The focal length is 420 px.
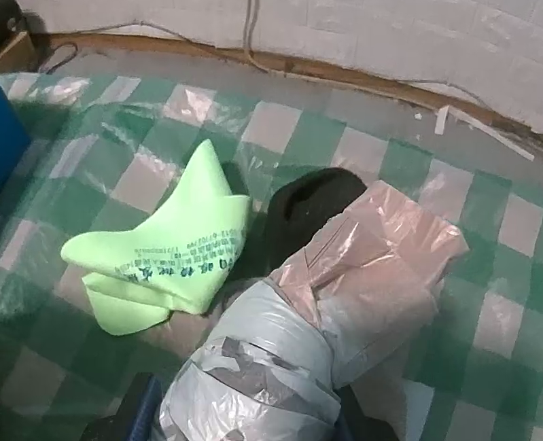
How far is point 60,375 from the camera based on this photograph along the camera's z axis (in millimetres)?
194

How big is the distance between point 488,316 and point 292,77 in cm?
71.7

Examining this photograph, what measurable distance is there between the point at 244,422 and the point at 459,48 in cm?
79.0

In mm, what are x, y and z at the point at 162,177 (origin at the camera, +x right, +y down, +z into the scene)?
(-67, -28, 256)

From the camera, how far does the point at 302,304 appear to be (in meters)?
0.103

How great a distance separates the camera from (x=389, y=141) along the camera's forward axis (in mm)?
258

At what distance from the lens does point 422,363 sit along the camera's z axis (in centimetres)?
21.6

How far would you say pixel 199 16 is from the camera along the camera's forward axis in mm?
801

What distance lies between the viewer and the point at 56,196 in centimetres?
23.8

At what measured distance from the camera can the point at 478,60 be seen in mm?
684

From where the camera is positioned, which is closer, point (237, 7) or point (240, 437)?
point (240, 437)

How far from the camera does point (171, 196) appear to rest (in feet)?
0.778

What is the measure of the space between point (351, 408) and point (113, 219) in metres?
0.191

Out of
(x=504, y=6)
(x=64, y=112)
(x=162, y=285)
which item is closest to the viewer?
(x=162, y=285)

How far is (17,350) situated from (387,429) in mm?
203

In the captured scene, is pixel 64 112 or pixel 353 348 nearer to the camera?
pixel 353 348

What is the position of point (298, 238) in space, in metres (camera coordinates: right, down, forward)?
(0.013, 0.009, 0.199)

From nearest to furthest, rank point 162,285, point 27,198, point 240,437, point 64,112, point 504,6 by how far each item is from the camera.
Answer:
point 240,437 < point 162,285 < point 27,198 < point 64,112 < point 504,6

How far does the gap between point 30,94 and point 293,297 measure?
0.316 metres

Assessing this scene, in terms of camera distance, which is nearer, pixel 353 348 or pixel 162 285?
pixel 353 348

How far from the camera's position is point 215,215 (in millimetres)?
215

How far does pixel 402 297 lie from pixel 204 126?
202mm

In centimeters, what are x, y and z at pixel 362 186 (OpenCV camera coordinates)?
(4.7, -1.8, 21.2)
